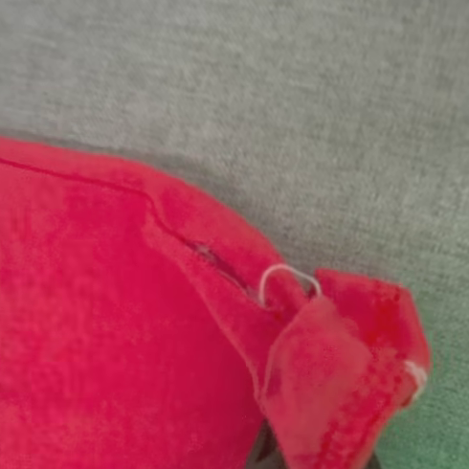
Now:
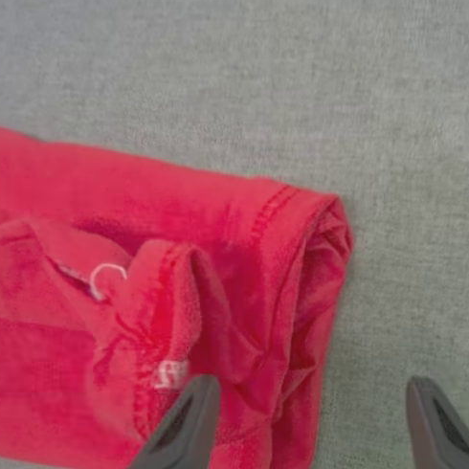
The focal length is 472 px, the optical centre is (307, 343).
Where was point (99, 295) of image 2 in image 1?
moved
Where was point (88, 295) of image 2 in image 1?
moved
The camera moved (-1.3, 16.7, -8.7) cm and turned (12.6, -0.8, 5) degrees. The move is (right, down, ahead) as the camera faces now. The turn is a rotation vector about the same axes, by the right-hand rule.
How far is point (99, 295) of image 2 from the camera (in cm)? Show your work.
In image 1: it moved, so can't triangulate
Depth ≈ 11.9 cm
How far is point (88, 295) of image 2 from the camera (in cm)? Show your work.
In image 1: it moved, so can't triangulate
Depth ≈ 12.1 cm
